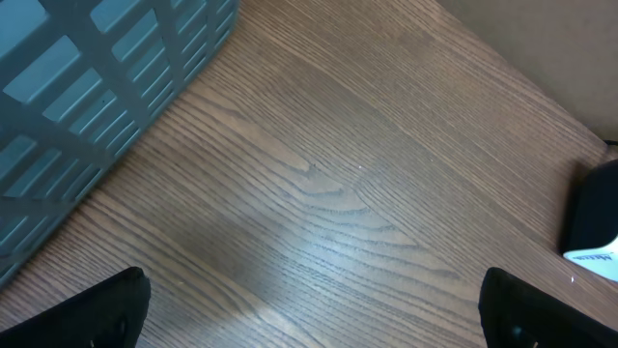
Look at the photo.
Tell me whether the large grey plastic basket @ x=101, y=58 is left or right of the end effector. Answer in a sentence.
It's left for the large grey plastic basket @ x=101, y=58.

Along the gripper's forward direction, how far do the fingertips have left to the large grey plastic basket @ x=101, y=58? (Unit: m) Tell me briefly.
Roughly 0.065 m ahead of the tips.

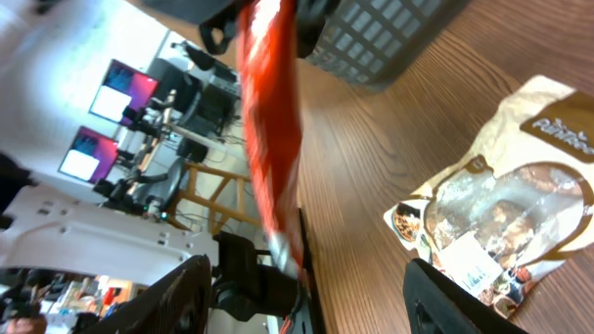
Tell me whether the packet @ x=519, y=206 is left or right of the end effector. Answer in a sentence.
It's right for the packet @ x=519, y=206.

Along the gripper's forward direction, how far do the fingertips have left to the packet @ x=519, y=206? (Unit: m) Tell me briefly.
Roughly 0.160 m ahead of the tips.

